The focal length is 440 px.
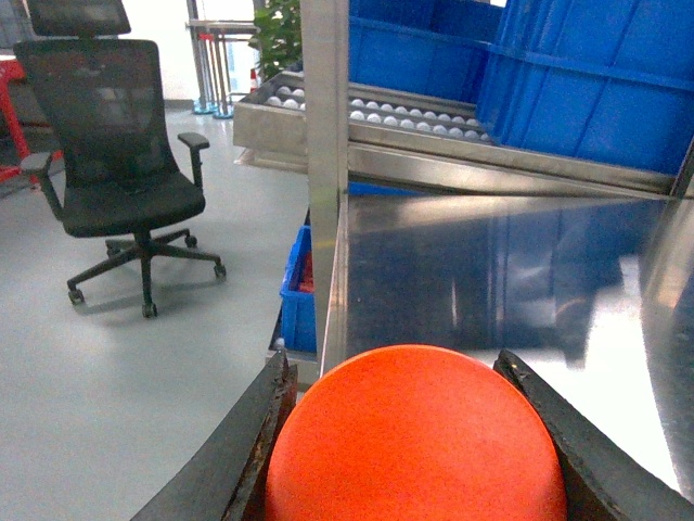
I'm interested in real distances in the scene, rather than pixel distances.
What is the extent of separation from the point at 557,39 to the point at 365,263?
512 mm

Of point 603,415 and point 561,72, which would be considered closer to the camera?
point 603,415

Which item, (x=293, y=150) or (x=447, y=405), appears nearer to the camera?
(x=447, y=405)

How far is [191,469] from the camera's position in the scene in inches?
2.60

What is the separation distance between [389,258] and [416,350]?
18.69 inches

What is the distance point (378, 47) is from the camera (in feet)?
3.672

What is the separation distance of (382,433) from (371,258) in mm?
482

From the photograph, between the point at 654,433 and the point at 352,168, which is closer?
the point at 654,433

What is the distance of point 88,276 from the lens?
1.789 metres

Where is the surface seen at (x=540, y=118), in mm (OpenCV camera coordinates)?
(326, -269, 769)

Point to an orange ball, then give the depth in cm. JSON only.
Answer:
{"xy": [418, 440], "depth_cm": 6.4}

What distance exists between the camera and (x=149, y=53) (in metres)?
1.727

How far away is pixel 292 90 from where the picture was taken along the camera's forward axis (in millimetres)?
1075

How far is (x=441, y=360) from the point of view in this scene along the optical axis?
7.3 cm

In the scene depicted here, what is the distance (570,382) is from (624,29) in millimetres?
633

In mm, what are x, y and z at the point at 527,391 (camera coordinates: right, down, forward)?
(32, 23, 82)

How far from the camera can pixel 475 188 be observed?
745 mm

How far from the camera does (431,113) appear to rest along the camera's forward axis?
109.0 centimetres
